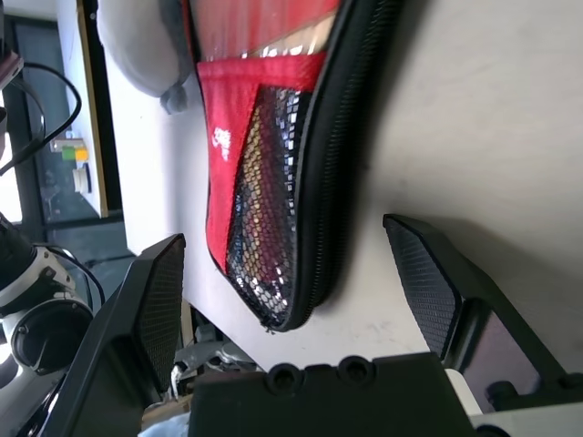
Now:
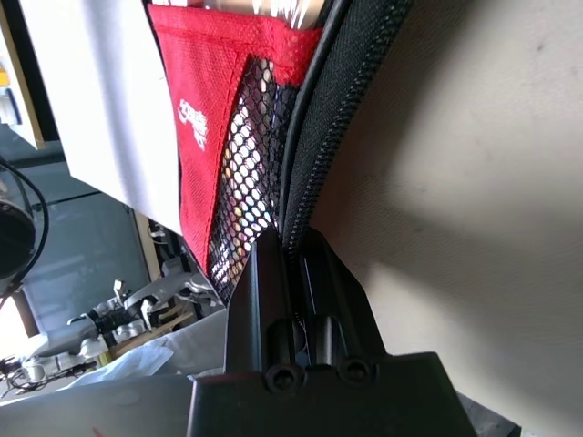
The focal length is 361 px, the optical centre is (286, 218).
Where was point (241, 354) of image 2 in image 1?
on the gripper
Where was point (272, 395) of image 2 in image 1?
on the gripper
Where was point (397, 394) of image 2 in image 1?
on the gripper
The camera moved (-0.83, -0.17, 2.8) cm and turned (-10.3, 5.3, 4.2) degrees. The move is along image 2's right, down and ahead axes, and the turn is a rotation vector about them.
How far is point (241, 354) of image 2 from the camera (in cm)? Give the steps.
In image 1: it moves with the camera, so can't triangulate
Depth ≈ 7.8 cm
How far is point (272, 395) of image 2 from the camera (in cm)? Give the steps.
In image 1: it moves with the camera, so can't triangulate
Depth ≈ 6.1 cm
